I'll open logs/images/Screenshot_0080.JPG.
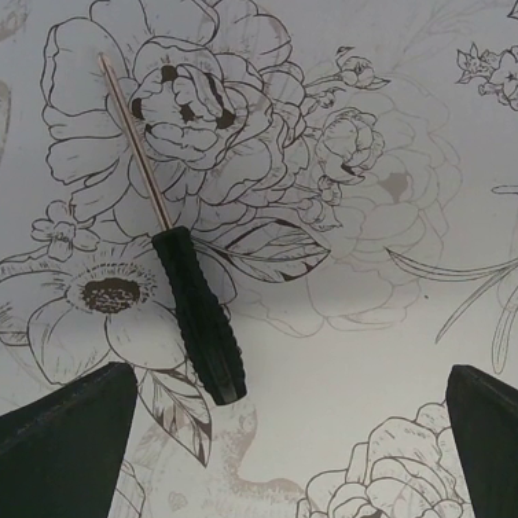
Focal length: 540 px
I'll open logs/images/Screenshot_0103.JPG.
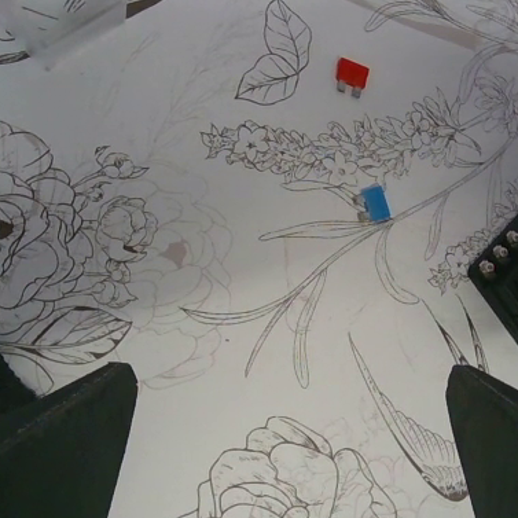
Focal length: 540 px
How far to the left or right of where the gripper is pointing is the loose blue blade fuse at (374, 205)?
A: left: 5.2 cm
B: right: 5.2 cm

B

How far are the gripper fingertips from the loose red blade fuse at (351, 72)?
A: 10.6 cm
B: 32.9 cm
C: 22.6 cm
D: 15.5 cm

C

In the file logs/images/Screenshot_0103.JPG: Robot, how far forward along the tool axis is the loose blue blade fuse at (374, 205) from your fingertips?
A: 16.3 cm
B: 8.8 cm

A

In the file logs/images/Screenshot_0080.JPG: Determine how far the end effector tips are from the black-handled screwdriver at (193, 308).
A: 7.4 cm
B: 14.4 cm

A

